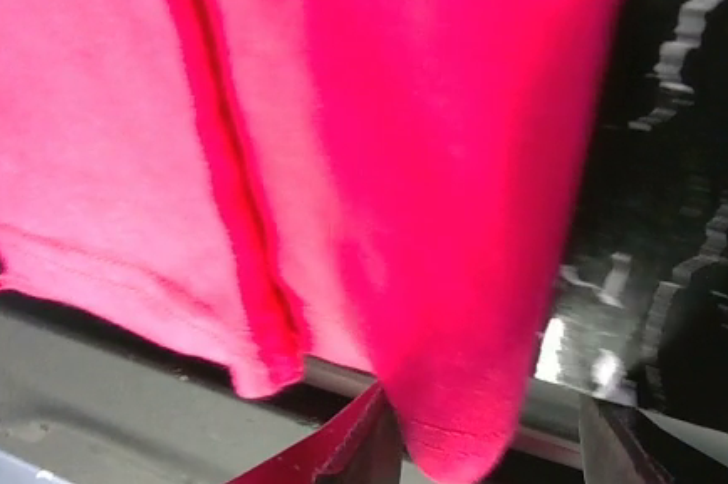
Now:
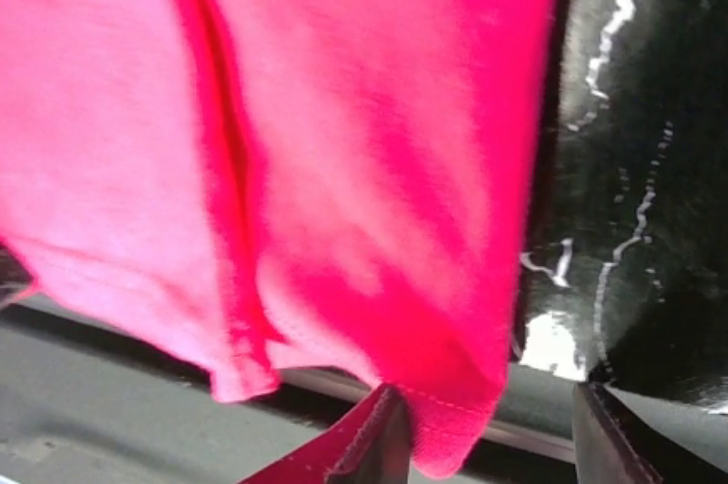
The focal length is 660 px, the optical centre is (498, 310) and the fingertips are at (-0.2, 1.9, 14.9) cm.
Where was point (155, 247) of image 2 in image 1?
[143, 238]
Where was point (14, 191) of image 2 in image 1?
out of view
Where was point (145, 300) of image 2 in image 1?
[134, 294]
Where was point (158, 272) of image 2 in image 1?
[148, 265]
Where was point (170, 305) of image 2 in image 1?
[168, 300]
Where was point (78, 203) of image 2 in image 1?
[49, 190]
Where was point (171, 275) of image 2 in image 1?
[167, 269]
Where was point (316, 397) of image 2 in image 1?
[330, 398]
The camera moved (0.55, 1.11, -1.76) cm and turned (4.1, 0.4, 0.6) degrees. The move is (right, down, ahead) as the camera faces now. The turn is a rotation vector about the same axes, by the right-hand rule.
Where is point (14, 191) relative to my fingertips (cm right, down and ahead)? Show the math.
In image 1: out of view, so can't triangulate
Estimated depth ~ 16.0 cm
Right of the camera ~ -11.9 cm
Down from the camera ~ -2.9 cm
Offset = (right, down, depth) - fingertips = (-11.9, -2.9, 16.0) - (-0.2, 1.9, 14.9) = (-11.7, -4.8, 1.1) cm
Between the fingers? no
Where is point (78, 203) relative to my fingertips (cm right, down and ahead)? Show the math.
In image 1: (49, 190)
Lens distortion: small
Corrected for the turn = (49, 190) rotated by (-4.1, -0.4, -0.6) degrees = (46, 242)
Disparity in y = 242 - 203 = 39 px
Pixels from centre = 242 - 310 = -68 px
Depth = (focal length * move down - pixels from centre * move ahead) / disparity = (660 * 1.11 - (-68) * (-1.76)) / 39 = (732.6 - 119.68) / 39 = 612.92 / 39 = 15.7 cm
Right of the camera = (x - centre x) * depth / focal length = (78 - 498) * 15.7 / 660 = -10.0 cm
Down from the camera = (y - centre y) * depth / focal length = (203 - 310) * 15.7 / 660 = -2.5 cm
Offset = (right, down, depth) - fingertips = (-10.0, -2.5, 15.7) - (-0.2, 1.9, 14.9) = (-9.8, -4.4, 0.8) cm
Between the fingers? no
